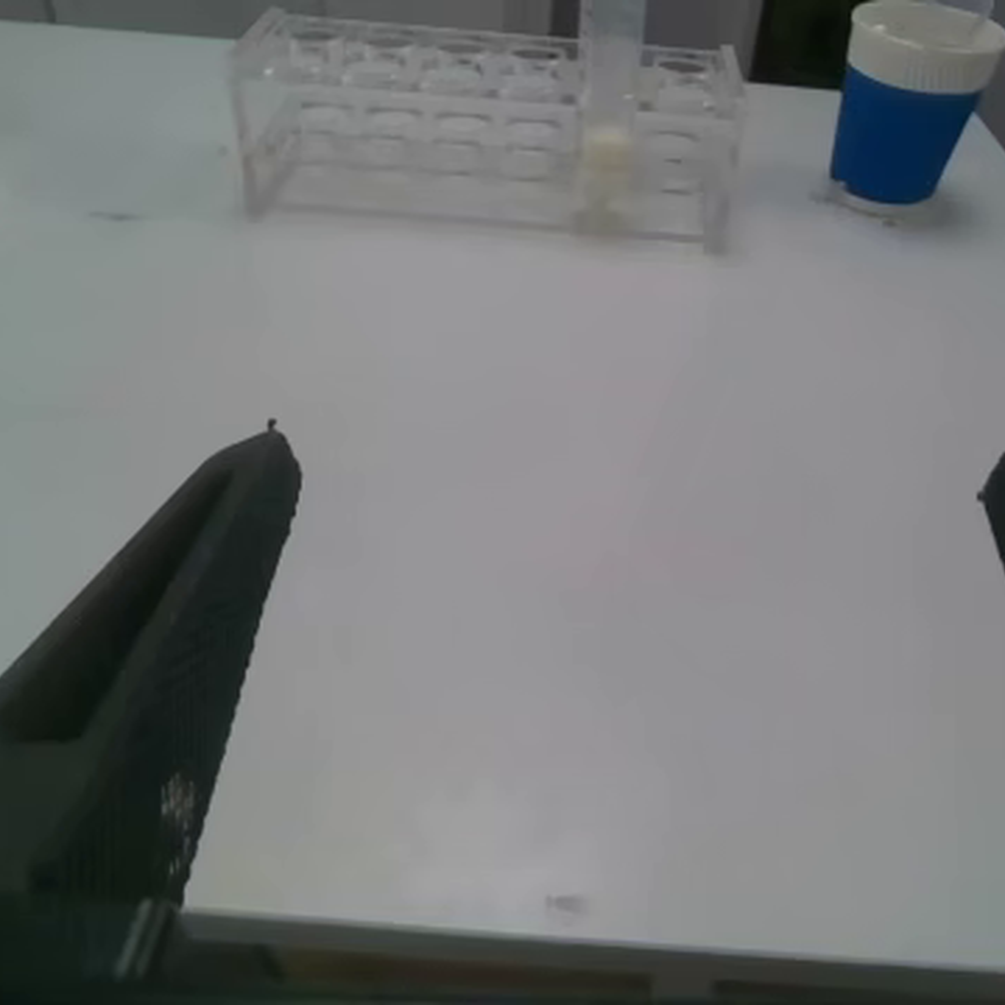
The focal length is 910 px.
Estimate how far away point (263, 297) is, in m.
0.397
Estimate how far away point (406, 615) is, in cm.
27.9
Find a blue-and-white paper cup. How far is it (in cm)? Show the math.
Position in the image: (922, 65)
Endpoints: (841, 98), (970, 116)
Size in pixels = sqrt((970 - 841)^2 + (116 - 98)^2) = 130 px
True size: about 6.5 cm
Depth = focal length * true size / size in pixels = 910 * 6.5 / 130 = 45.5 cm
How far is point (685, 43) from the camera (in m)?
1.154
